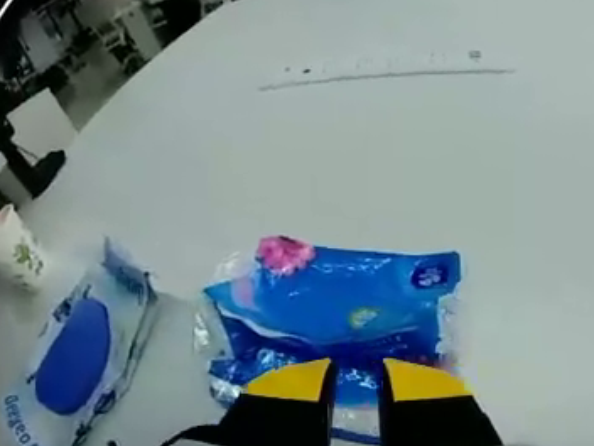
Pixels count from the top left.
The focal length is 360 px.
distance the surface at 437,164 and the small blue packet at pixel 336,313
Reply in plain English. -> 13.6 cm
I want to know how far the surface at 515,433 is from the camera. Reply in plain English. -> Looks like 12.2 cm.
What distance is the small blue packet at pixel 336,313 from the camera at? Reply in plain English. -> 18.5 cm or so.
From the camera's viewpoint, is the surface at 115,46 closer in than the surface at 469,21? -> No.
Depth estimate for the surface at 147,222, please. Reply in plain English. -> It's about 32.2 cm away.
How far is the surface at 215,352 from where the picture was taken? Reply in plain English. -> 18.9 cm or so.
